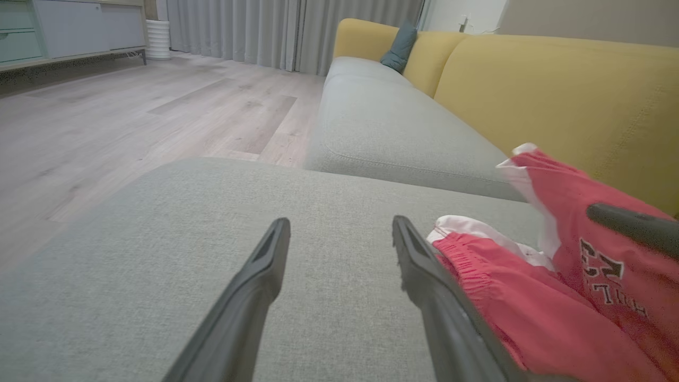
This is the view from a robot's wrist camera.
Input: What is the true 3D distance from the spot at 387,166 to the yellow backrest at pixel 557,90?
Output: 0.515 meters
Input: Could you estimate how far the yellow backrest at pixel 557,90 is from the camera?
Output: 0.649 meters
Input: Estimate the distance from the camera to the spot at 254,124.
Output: 1.548 meters
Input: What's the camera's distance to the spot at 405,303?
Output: 0.214 meters
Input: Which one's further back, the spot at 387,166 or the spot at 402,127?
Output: the spot at 402,127
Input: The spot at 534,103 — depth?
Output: 0.721 meters
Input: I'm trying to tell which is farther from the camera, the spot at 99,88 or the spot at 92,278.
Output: the spot at 99,88
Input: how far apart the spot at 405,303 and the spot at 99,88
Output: 2.330 meters
